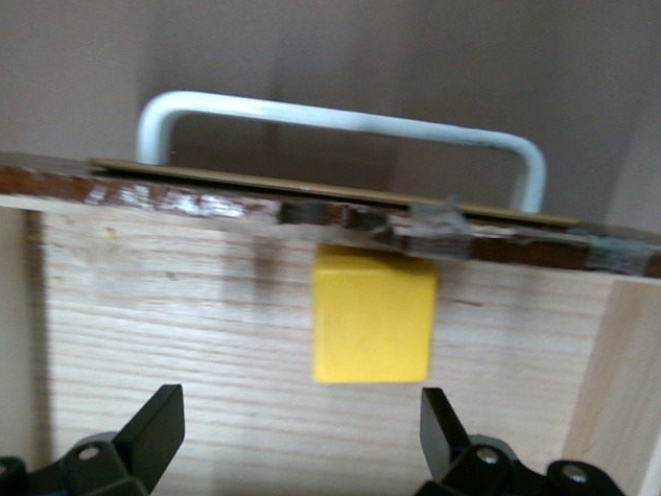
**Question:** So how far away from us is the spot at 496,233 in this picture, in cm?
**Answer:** 13.7

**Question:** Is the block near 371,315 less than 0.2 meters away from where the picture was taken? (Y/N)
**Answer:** Y.

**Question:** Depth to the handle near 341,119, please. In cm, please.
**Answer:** 15.9

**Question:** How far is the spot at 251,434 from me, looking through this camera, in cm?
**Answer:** 23.7

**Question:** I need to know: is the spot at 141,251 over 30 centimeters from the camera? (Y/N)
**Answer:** N.

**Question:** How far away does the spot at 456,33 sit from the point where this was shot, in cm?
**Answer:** 27.1

